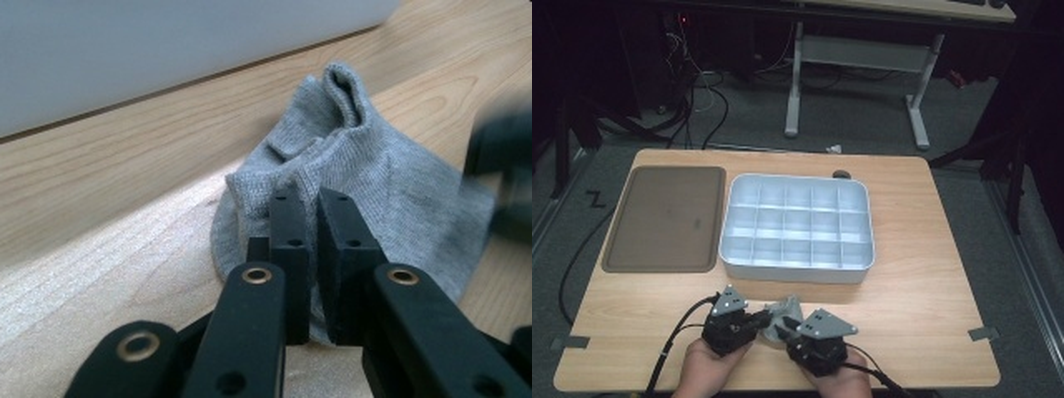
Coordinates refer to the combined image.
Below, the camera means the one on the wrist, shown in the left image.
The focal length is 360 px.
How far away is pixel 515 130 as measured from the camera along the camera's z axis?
0.098 metres

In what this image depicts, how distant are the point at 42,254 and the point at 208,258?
0.047 m

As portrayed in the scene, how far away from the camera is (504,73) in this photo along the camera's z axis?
0.841ft

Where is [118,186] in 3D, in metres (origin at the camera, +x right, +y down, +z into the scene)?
(-0.049, -0.004, 0.121)

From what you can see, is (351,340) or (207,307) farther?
(207,307)

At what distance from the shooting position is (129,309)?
100 mm

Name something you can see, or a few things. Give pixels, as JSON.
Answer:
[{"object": "sock", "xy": [369, 166]}]

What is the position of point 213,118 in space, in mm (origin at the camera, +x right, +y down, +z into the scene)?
(-22, -34, 152)

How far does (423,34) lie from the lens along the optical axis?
258 mm

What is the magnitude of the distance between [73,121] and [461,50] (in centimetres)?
26.0

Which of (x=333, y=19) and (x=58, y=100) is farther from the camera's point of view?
(x=333, y=19)

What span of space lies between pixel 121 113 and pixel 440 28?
0.249 meters

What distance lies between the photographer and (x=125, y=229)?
0.372 feet

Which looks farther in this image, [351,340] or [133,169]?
[133,169]

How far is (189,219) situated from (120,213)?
21mm

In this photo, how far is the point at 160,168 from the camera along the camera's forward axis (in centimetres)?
13.0

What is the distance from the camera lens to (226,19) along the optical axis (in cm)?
14.0

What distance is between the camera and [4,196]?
10.9cm
